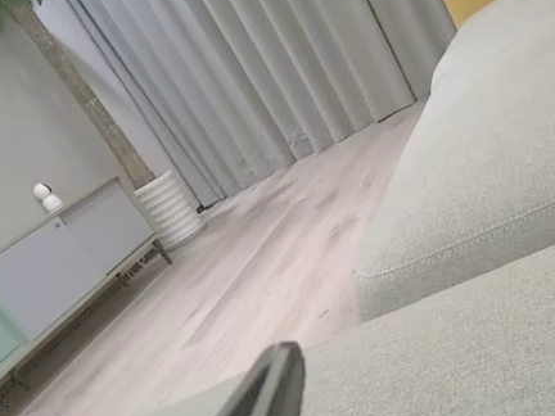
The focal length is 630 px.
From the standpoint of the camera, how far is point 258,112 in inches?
166.86

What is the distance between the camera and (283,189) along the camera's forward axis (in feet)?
11.906

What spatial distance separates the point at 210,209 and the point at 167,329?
6.841 feet

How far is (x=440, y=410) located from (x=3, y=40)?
389.1 centimetres

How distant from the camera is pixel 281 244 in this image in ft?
8.279

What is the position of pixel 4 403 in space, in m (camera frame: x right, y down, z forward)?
(-1.066, 0.784, 2.699)

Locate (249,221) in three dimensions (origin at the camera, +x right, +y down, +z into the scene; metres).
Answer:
(-0.128, 0.072, 3.299)

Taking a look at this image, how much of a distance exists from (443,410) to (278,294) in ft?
5.576

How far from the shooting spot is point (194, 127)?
4414 mm

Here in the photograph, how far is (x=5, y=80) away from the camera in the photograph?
3.664m

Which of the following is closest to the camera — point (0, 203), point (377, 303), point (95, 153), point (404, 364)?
point (404, 364)

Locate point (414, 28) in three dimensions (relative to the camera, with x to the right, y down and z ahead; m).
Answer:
(0.789, -1.026, 3.750)

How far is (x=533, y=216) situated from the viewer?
1.970 feet

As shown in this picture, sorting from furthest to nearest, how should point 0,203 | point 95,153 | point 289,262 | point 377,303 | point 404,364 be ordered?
1. point 95,153
2. point 0,203
3. point 289,262
4. point 377,303
5. point 404,364

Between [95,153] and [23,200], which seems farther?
[95,153]

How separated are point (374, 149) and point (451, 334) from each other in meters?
2.859

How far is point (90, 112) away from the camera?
12.224 ft

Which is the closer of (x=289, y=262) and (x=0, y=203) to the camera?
(x=289, y=262)

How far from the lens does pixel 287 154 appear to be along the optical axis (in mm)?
4273

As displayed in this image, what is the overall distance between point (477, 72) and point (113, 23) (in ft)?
11.342

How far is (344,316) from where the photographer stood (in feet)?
5.045

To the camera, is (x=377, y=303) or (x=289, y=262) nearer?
(x=377, y=303)

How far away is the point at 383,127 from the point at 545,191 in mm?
3141
